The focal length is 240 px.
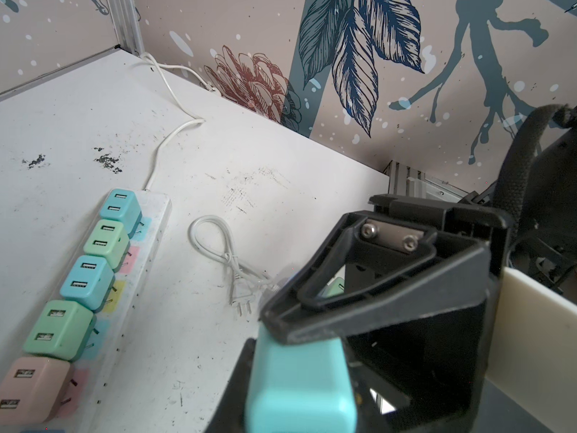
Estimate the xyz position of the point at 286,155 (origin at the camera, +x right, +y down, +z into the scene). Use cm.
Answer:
(-0.3, -12.3, 52.0)

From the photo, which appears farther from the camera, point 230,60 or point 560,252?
point 230,60

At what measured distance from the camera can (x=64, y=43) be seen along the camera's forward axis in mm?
512

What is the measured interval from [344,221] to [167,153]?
422mm

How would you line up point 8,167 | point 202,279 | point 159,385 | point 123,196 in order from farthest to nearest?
point 8,167 > point 202,279 > point 123,196 > point 159,385

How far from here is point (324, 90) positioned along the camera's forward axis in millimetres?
539

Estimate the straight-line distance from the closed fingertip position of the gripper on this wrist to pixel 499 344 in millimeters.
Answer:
92

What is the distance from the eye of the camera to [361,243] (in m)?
0.12

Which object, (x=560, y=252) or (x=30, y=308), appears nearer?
(x=560, y=252)

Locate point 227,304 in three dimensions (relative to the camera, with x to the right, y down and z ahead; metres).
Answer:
(-0.081, 0.110, 0.332)

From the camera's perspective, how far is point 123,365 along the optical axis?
0.27m

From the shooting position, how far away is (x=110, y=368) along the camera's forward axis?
25.7cm

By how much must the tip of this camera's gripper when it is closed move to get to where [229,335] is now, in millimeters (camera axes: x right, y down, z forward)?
(-76, 91, 218)

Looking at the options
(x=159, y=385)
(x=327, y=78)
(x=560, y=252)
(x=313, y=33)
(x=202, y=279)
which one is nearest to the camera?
(x=560, y=252)

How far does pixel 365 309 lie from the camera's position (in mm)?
78

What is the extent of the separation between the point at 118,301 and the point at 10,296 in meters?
0.12

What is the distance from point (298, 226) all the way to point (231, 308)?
168mm

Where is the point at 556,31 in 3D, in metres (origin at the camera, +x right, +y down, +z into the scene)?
(0.408, -0.262, 0.351)

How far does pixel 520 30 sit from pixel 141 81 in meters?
0.71

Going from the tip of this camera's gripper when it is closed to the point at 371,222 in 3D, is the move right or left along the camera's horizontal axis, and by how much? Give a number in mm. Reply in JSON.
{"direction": "right", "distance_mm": 40}

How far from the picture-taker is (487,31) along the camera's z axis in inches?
14.78

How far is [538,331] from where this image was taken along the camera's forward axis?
9.3 cm

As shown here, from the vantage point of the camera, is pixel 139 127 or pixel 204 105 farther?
pixel 204 105

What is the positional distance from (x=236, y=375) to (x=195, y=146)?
464 millimetres

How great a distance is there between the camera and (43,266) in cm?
30.7

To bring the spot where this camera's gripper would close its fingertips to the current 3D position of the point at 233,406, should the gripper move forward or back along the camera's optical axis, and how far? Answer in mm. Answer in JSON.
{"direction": "back", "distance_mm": 30}

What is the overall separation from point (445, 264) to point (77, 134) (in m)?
0.56
